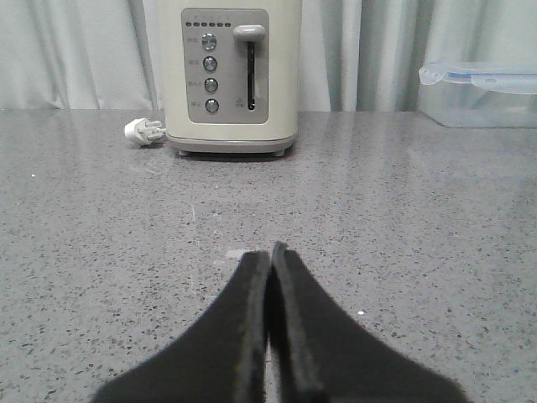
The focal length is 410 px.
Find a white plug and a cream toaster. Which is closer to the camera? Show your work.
White plug: pixel (143, 131), depth ~ 48.3 cm
Cream toaster: pixel (229, 75), depth ~ 41.0 cm
Comparison: 41.0 < 48.3
Answer: cream toaster
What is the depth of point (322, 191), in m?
0.382
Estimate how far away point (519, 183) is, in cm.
40.3
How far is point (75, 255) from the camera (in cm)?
28.2
